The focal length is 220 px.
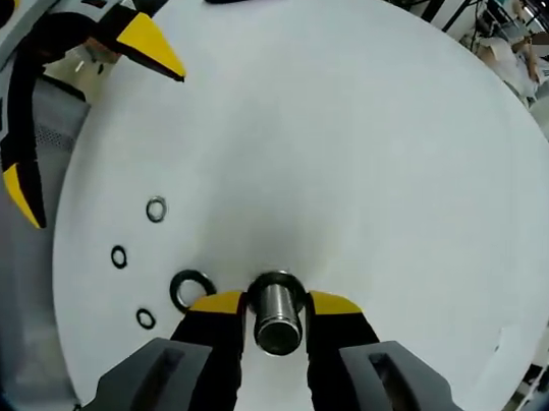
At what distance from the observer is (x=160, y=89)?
15.5 cm

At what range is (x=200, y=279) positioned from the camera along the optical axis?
0.451ft

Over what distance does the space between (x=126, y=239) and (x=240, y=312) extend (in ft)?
0.382

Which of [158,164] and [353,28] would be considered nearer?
[158,164]

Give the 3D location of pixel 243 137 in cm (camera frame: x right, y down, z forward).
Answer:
(-2.2, -4.9, 15.0)

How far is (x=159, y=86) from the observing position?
15.6 centimetres

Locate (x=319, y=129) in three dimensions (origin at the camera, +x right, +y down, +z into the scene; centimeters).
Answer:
(3.4, -5.6, 15.2)

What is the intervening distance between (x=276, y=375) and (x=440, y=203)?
0.196 metres

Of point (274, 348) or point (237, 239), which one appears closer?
point (274, 348)

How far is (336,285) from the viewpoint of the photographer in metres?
0.140

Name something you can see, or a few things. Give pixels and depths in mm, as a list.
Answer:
- large upright bolt (278,311): 83 mm

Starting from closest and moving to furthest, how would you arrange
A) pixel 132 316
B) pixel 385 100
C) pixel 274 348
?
pixel 274 348 → pixel 132 316 → pixel 385 100

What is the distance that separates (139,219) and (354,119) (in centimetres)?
18.6

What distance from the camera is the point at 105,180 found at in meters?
0.145

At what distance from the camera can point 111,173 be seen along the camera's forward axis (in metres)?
0.145

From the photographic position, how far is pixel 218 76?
15.7 centimetres

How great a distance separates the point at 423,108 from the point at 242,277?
0.724ft

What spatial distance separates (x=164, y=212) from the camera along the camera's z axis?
14.3 cm
